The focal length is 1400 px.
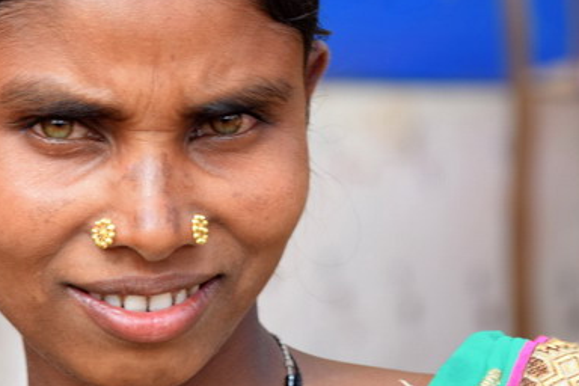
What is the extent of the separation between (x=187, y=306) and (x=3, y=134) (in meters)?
0.28

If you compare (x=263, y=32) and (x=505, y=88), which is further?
(x=505, y=88)

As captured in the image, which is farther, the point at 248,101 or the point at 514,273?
the point at 514,273

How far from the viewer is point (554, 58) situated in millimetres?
5893

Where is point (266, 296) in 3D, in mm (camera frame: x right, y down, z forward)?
(-69, 304, 4114)

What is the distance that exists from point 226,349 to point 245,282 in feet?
0.60

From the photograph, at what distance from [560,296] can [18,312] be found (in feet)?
10.4

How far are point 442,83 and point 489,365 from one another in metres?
3.05

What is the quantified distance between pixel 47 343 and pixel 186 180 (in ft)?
0.87

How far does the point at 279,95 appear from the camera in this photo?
154cm

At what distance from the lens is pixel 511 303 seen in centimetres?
455

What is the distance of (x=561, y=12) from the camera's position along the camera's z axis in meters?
5.46

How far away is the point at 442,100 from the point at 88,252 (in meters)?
3.11

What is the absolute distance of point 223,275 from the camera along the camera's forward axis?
1.52m

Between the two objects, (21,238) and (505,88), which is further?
(505,88)

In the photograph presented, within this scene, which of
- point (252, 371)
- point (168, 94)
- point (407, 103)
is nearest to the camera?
point (168, 94)

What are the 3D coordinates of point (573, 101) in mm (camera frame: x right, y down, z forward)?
(887, -286, 4432)

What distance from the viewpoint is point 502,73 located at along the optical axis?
4.59 metres

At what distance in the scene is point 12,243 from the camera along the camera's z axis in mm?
1506

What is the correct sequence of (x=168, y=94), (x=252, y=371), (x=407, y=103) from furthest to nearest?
1. (x=407, y=103)
2. (x=252, y=371)
3. (x=168, y=94)

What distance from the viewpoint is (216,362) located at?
1691mm

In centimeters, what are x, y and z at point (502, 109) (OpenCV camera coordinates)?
(69, -27, 455)

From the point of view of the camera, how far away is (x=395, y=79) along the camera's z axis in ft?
15.2
